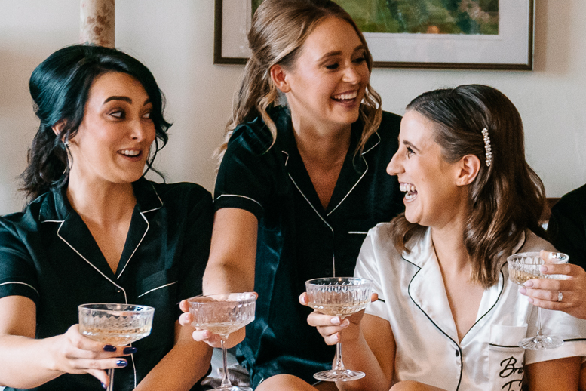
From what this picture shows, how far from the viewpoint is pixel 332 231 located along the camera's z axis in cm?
256

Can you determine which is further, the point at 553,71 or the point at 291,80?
the point at 553,71

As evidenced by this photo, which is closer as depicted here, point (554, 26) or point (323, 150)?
point (323, 150)

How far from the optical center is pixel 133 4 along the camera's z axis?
336 cm

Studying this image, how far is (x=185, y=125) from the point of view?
134 inches

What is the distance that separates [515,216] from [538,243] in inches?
3.1

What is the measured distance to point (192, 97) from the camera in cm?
338

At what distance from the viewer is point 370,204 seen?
8.48 feet

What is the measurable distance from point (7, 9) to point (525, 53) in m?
1.57

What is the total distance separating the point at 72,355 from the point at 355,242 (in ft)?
2.77

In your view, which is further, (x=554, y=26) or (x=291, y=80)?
(x=554, y=26)

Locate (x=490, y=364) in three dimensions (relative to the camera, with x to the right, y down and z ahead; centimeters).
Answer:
(40, 34, 217)

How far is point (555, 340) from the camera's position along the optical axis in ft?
6.98

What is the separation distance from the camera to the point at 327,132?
262 centimetres

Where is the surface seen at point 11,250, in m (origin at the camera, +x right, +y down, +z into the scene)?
(-0.59, 0.12, 2.36)

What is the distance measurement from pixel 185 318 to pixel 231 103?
1449mm

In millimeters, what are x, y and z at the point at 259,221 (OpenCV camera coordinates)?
(-77, 60, 2525)

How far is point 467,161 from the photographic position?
7.43 feet

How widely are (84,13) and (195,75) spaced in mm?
391

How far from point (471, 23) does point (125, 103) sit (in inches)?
54.4

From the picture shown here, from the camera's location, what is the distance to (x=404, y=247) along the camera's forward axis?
92.5 inches
